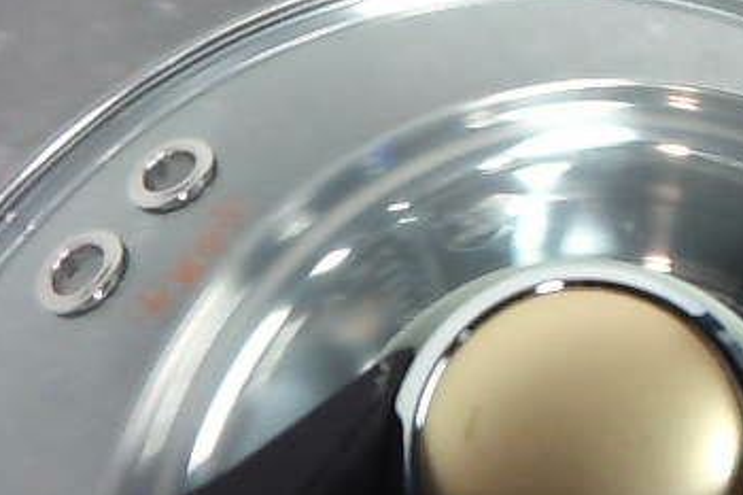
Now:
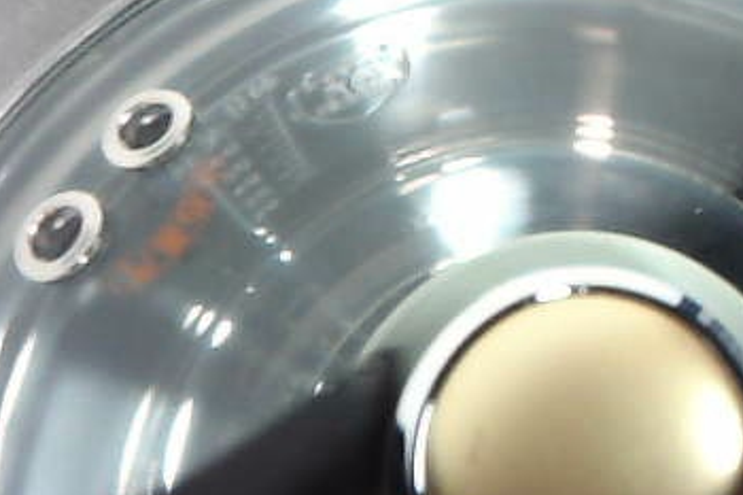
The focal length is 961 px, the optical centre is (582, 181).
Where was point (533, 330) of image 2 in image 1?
moved
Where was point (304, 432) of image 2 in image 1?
on the gripper
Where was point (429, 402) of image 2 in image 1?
moved
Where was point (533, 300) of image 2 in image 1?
moved
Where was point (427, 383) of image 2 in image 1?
moved
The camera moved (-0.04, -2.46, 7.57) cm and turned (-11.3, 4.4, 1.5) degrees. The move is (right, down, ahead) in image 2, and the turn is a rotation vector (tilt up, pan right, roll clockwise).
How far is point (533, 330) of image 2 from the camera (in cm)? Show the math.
In image 1: it moved, so can't triangulate
Depth by eye ≈ 11.5 cm
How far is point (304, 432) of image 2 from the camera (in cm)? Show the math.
In image 1: it moves with the camera, so can't triangulate
Depth by eye ≈ 10.4 cm
